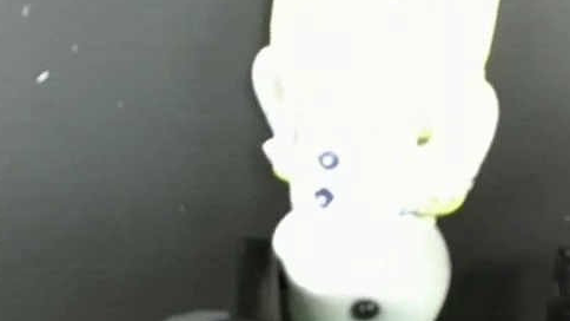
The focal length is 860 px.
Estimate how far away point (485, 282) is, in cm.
18.0
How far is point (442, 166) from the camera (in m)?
0.150
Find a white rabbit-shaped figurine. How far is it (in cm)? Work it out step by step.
Pixel: (369, 78)
Edge pixels: (266, 154), (464, 196)
Size in the image = √((464 − 266)² + (196 − 154)²) = 202 px
Real size ≈ 3.7 cm
Distance from the camera = focal length × real size / size in the image = 860 × 3.7 / 202 = 15.8 cm
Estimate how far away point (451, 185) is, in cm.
15.1
